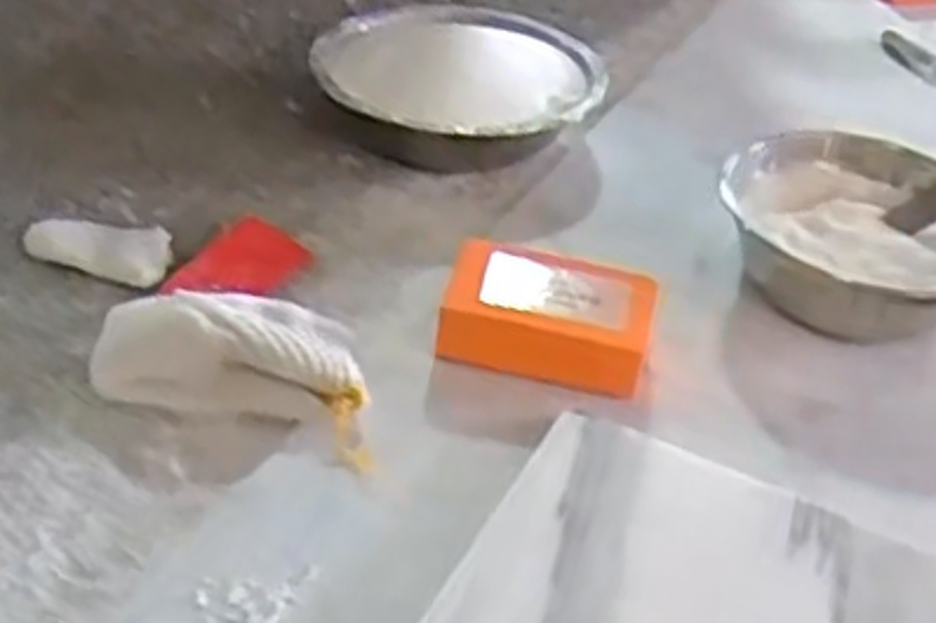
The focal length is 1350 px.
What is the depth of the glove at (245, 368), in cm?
57.5
